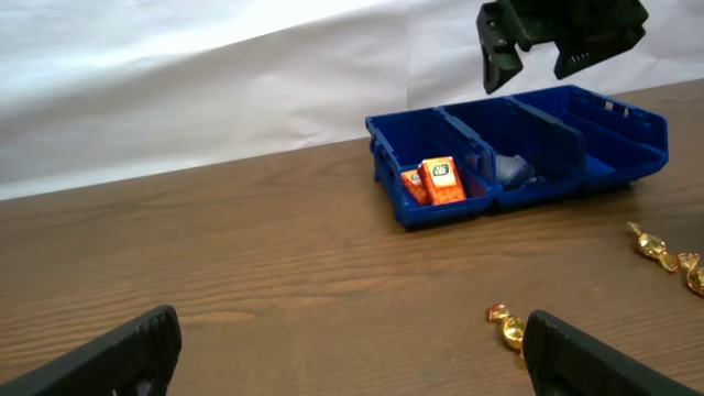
fingertip distance (the blue tray at <539, 130>) (inches): 16
the orange box at <438, 174> L/R: right
left or right the gold candy at <497, 311>: right
the orange box at <438, 174> depth estimate (inches): 16
